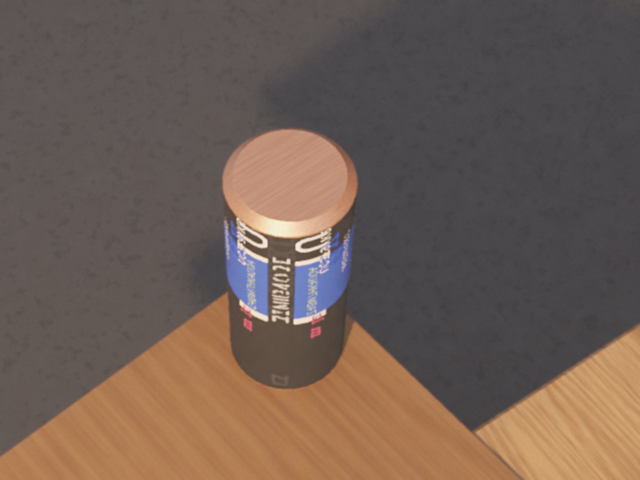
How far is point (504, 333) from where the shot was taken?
4.938ft

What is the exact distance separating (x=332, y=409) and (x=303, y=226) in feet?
0.439

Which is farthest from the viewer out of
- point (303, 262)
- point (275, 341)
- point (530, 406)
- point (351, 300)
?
point (351, 300)

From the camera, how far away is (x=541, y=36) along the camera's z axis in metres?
1.746

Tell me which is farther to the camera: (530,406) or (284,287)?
(530,406)

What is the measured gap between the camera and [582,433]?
2.101 ft

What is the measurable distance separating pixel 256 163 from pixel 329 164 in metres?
0.029

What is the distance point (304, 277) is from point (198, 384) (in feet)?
0.362

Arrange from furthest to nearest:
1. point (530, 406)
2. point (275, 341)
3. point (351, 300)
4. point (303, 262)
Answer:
point (351, 300)
point (530, 406)
point (275, 341)
point (303, 262)

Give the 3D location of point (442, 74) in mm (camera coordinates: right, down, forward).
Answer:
(149, -202, 1706)

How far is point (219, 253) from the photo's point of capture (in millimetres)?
1552

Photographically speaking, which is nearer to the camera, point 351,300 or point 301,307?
point 301,307

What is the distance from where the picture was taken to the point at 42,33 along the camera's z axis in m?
1.724

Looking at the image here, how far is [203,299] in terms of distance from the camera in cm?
151.8

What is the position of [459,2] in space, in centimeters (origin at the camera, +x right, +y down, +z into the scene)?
(17.7, -30.1, 177.4)

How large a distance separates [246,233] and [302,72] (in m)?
1.174

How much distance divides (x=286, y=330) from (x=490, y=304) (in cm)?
95.1

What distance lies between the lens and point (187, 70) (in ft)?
5.571

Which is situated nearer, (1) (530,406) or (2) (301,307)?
(2) (301,307)

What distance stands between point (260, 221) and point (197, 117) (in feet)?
3.725

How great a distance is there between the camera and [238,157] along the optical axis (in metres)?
0.552

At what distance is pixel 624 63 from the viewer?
172.5 cm

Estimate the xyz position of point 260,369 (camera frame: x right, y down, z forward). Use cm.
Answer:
(-2.7, 5.8, 63.0)
